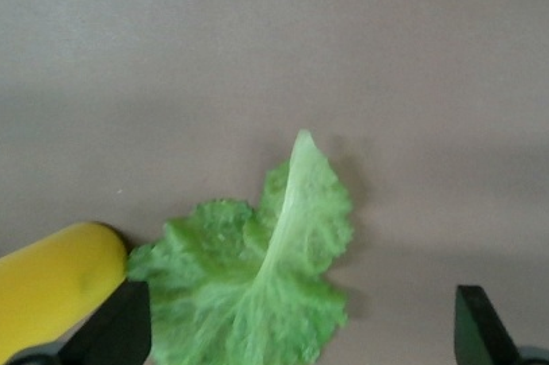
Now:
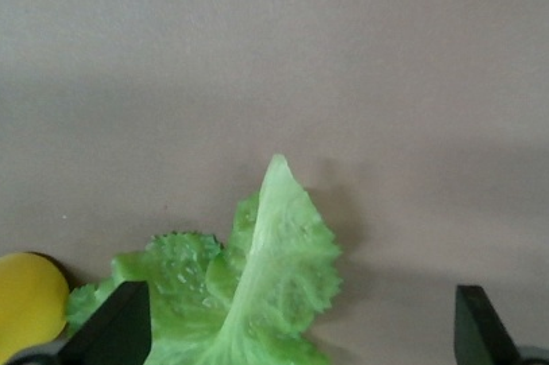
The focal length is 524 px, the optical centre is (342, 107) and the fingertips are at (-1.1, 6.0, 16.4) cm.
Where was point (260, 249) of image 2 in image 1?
[290, 205]
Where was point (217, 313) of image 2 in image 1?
[252, 262]
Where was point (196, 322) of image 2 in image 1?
[236, 270]
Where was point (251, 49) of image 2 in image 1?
[272, 47]
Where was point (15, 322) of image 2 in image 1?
[93, 272]
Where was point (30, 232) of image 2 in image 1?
[89, 205]
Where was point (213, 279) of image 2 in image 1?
[250, 234]
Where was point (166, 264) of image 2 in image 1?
[207, 226]
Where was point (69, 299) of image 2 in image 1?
[129, 257]
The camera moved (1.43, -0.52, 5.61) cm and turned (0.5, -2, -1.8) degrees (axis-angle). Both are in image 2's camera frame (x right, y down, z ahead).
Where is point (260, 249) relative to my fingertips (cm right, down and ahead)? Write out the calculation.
In image 1: (290, 205)
Lens distortion: small
With the camera's turn undone = (290, 205) rotated by (-0.5, 2, 1.8) degrees = (305, 208)
Shift in x = 305 - 260 = 45 px
Pixels from centre = 305 - 342 = -37 px
Depth = (focal length × move right - pixels from centre × move ahead) / shift = (524 × 1.43 - (-37) × 5.61) / 45 = (749.32 - (-207.57)) / 45 = 956.89 / 45 = 21.3 cm
Right of the camera = (x - centre x) × depth / focal length = (260 - 342) × 21.3 / 524 = -3.3 cm
Down from the camera = (y - centre y) × depth / focal length = (249 - 107) × 21.3 / 524 = 5.8 cm
Offset = (right, down, depth) - fingertips = (-3.3, 5.8, 21.3) - (-1.1, 6.0, 16.4) = (-2.2, -0.2, 4.9) cm
Is that point where the fingertips would close? no
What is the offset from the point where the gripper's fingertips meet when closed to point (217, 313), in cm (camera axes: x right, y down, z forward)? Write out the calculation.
In image 1: (252, 262)
Lens distortion: small
With the camera's turn undone = (252, 262) rotated by (-0.5, 2, 1.8) degrees = (266, 264)
Shift in x = 266 - 217 = 49 px
Pixels from centre = 266 - 342 = -76 px
Depth = (focal length × move right - pixels from centre × move ahead) / shift = (524 × 1.43 - (-76) × 5.61) / 49 = (749.32 - (-426.36)) / 49 = 1175.68 / 49 = 24.0 cm
Right of the camera = (x - centre x) × depth / focal length = (217 - 342) × 24.0 / 524 = -5.7 cm
Down from the camera = (y - centre y) × depth / focal length = (313 - 107) × 24.0 / 524 = 9.4 cm
Offset = (right, down, depth) - fingertips = (-5.7, 9.4, 24.0) - (-1.1, 6.0, 16.4) = (-4.6, 3.4, 7.6) cm
Is that point where the fingertips would close? no
